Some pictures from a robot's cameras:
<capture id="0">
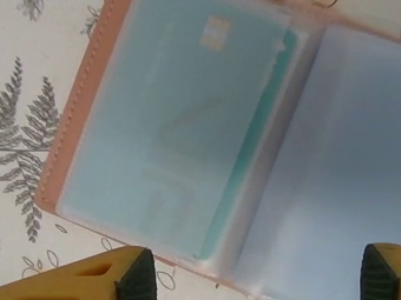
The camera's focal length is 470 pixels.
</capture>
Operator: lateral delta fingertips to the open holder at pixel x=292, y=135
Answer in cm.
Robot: Right by 1.2 centimeters
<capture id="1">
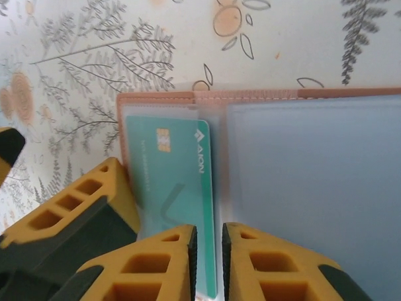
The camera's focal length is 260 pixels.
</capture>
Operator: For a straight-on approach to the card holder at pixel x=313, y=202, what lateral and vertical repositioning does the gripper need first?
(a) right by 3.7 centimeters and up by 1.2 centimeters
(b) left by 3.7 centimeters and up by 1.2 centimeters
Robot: a
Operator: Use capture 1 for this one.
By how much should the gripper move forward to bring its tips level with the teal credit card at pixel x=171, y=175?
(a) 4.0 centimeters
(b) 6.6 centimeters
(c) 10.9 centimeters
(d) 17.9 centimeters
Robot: a
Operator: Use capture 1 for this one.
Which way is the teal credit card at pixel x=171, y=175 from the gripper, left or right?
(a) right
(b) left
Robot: b
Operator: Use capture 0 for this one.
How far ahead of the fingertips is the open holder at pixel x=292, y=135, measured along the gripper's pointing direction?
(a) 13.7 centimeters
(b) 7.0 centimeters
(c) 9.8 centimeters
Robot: b
